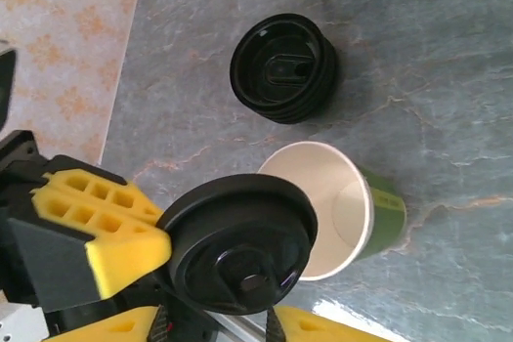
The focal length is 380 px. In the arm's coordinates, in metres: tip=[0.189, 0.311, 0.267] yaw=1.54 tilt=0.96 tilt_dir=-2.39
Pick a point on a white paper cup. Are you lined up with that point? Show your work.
White paper cup: pixel (368, 232)
Going straight down, the gripper lands at: (469, 270)
Gap right in the picture: about -0.024 m
Gap up in the picture: about 0.025 m
Picture right, in the arm's axes = (cos(yaw), sin(yaw)) = (cos(1.54), sin(1.54)) = (0.031, 1.000)
Picture up, in the arm's axes = (-sin(yaw), cos(yaw)) = (-1.000, 0.031)
Move = gap right * picture right + gap up * picture up = -0.024 * (0.031, 1.000) + 0.025 * (-1.000, 0.031) = (-0.026, -0.023) m
New position = tip + move = (0.189, 0.311) + (-0.026, -0.023) = (0.163, 0.288) m
Length of the move = sqrt((-0.026)^2 + (-0.023)^2) = 0.035 m
Lined up (within 0.02 m)? 0.035 >= 0.02, so no
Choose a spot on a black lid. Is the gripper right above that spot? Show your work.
Black lid: pixel (283, 63)
Going straight down, the gripper lands at: (469, 270)
Gap right in the picture: about -0.117 m
Gap up in the picture: about 0.180 m
Picture right, in the arm's axes = (cos(yaw), sin(yaw)) = (cos(1.54), sin(1.54)) = (0.031, 1.000)
Picture up, in the arm's axes = (-sin(yaw), cos(yaw)) = (-1.000, 0.031)
Move = gap right * picture right + gap up * picture up = -0.117 * (0.031, 1.000) + 0.180 * (-1.000, 0.031) = (-0.184, -0.111) m
New position = tip + move = (0.189, 0.311) + (-0.184, -0.111) = (0.005, 0.200) m
Length of the move = sqrt((-0.184)^2 + (-0.111)^2) = 0.215 m
Lined up (within 0.02 m)? 0.215 >= 0.02, so no
